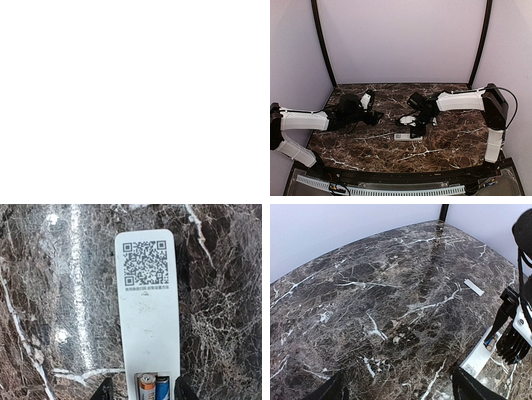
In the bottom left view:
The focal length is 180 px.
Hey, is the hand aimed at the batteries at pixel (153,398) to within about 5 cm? yep
